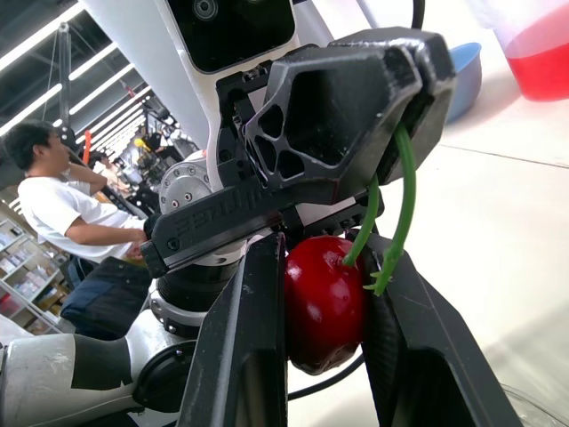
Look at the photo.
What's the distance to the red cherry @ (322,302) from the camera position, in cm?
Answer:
6.9 centimetres
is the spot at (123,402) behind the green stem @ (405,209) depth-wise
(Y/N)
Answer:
Y
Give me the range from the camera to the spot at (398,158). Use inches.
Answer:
2.5 inches
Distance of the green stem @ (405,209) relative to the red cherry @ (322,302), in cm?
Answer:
2.4 centimetres
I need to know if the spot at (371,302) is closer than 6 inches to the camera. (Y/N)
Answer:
Y
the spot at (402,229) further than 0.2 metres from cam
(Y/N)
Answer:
N
